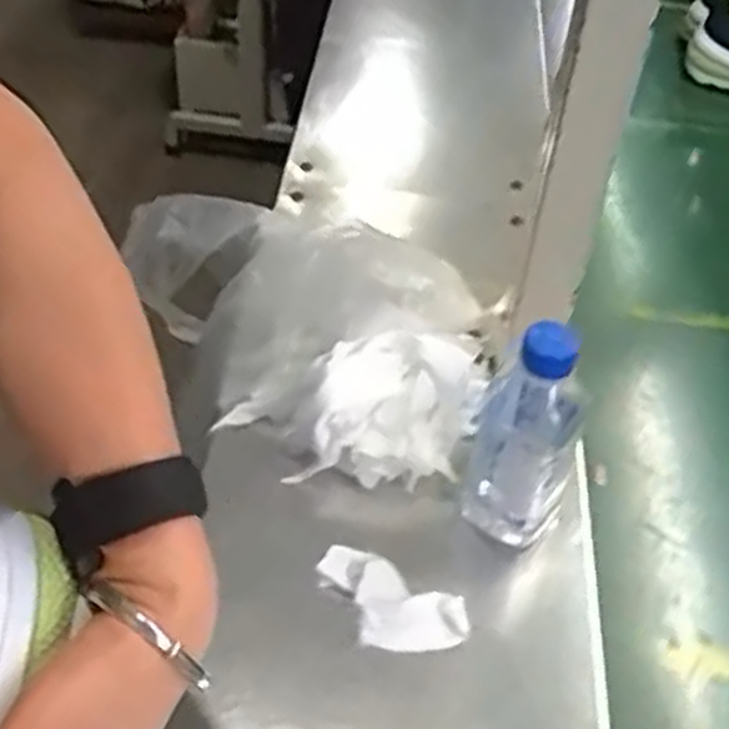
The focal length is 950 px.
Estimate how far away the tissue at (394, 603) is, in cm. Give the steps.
Edges: (315, 568), (463, 642)
Real size ≈ 10.4 cm
Size in the image = sqrt((463 - 315)^2 + (642 - 568)^2) = 165 px
Depth = focal length * real size / size in the image = 950 * 10.4 / 165 = 59.9 cm
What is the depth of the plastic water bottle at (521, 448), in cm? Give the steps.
Edges: (557, 321), (499, 543)
Real size ≈ 14.4 cm
Size in the image = sqrt((557 - 499)^2 + (543 - 321)^2) = 229 px
Depth = focal length * real size / size in the image = 950 * 14.4 / 229 = 59.7 cm
